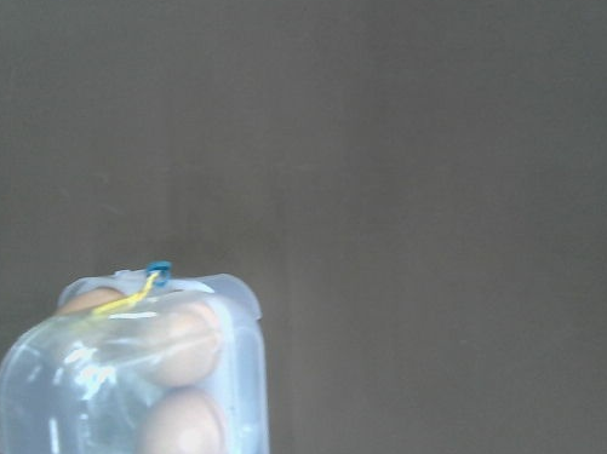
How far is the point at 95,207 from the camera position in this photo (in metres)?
0.330

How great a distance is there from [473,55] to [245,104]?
0.113 m

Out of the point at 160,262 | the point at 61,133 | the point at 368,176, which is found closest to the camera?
the point at 368,176

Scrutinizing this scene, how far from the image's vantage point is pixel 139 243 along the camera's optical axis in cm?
31.9

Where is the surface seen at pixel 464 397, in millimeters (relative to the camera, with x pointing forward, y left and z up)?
(253, -73, -78)

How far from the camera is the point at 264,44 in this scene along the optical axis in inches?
11.10

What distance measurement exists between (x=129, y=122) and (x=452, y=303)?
20.1cm

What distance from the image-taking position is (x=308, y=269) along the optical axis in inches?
11.01

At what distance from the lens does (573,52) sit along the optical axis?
0.751 ft

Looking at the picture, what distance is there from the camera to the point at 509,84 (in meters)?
0.239

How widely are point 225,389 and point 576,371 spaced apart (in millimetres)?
161

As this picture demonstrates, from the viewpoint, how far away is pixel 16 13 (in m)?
0.344

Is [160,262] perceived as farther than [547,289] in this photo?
Yes

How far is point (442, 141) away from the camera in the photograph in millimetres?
251

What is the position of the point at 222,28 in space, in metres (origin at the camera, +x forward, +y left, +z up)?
(0.291, 0.042, 0.103)

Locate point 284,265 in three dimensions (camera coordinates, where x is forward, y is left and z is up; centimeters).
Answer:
(28.5, 1.0, -2.0)

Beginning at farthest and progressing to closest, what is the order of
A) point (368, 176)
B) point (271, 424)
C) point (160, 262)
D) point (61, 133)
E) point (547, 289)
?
point (61, 133) → point (160, 262) → point (271, 424) → point (368, 176) → point (547, 289)

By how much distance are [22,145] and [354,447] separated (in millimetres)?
268

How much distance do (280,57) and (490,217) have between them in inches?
5.03

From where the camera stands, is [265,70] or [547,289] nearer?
[547,289]

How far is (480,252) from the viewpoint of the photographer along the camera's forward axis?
0.812 ft

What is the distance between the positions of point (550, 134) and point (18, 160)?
0.307 m

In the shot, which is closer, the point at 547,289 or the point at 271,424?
the point at 547,289
